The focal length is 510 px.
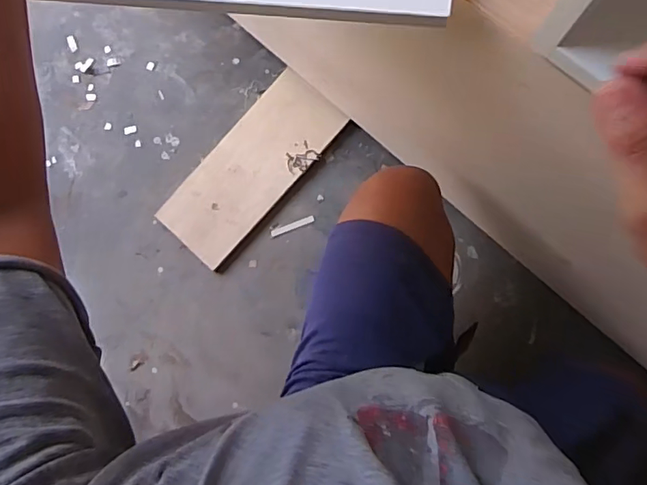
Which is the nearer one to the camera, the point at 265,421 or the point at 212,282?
the point at 265,421

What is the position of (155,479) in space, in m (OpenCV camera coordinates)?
(-0.086, 0.122, 0.259)

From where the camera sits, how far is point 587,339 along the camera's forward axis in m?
0.87

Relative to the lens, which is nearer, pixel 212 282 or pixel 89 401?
pixel 89 401

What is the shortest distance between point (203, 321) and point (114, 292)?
0.19 meters

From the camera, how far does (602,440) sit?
0.66m

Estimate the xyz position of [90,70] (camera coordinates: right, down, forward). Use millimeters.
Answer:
(-493, -364, 1031)

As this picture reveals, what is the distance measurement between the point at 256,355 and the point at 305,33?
1.923 ft

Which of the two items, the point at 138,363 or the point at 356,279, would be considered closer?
the point at 356,279

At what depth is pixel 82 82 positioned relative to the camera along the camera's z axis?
103.2cm

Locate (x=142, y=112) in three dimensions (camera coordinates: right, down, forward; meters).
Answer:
(-0.374, -0.268, 1.014)

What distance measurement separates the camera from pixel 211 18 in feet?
3.31

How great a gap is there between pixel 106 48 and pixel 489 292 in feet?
3.00

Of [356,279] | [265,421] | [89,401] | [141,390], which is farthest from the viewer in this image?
[141,390]

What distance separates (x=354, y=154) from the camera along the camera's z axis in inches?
38.15

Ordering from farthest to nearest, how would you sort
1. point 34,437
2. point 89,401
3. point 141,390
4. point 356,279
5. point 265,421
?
point 141,390
point 356,279
point 265,421
point 89,401
point 34,437

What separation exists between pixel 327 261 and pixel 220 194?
0.37 meters

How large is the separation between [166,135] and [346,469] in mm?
868

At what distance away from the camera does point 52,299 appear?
293 mm

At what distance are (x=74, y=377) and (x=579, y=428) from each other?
0.65 meters

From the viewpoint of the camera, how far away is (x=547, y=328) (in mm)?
910

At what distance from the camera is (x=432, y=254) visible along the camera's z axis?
677 millimetres

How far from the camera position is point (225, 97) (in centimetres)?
100.1
